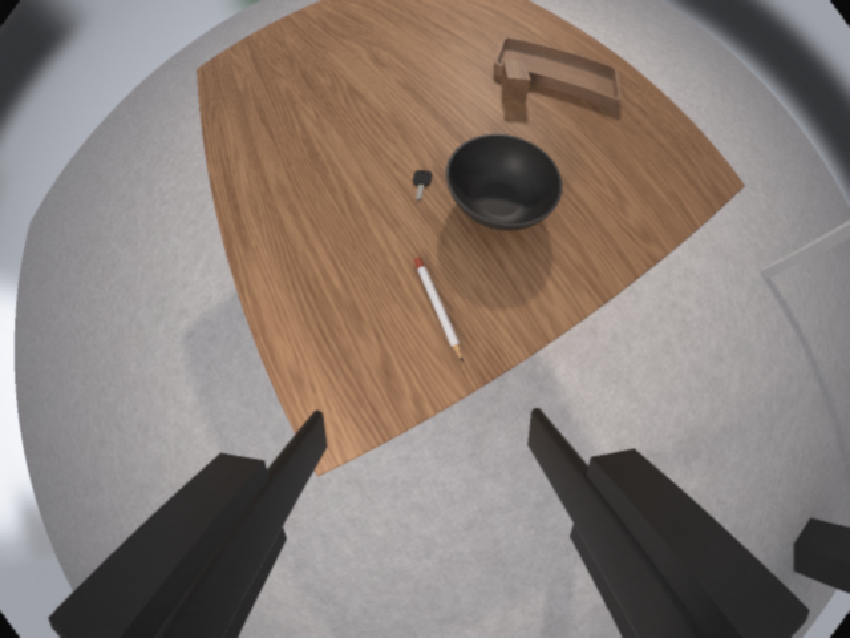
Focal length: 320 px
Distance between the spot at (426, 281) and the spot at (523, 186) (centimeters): 16.5
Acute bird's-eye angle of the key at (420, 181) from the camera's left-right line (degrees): 80
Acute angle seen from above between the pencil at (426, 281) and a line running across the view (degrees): 67
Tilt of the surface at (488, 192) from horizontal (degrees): 1
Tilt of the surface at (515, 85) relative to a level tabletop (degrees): 88
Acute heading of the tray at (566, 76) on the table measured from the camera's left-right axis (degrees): 18
